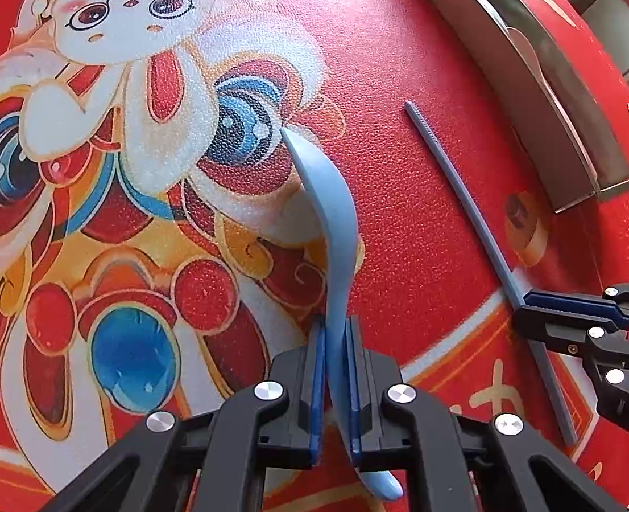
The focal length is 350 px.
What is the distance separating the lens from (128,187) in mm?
127

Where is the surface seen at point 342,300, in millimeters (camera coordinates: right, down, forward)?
(10, 15, 119)

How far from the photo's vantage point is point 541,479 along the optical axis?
2.00 inches

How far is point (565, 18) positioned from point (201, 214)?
62.6cm

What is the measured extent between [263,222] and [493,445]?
112 millimetres

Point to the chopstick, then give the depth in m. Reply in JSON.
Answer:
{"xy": [462, 187], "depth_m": 0.168}

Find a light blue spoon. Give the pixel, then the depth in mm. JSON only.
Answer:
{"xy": [329, 209], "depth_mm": 115}

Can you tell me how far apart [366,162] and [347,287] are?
69 millimetres

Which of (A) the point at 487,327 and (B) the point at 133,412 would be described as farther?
(A) the point at 487,327

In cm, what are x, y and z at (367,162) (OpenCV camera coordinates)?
(2.5, -4.4, 16.0)

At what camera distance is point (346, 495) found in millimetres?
116

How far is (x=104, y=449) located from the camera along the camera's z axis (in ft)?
0.322

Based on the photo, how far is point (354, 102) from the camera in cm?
16.9

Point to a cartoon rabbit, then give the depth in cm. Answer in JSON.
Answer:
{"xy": [136, 25], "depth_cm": 14.8}

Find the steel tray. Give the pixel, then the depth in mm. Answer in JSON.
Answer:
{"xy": [517, 54], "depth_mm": 173}

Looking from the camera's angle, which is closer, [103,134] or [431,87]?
[103,134]

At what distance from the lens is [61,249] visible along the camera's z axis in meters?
0.112

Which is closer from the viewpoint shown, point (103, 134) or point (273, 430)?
point (273, 430)

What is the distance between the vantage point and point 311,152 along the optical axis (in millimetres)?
123

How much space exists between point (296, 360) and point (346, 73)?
0.496ft

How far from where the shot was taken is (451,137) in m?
0.182
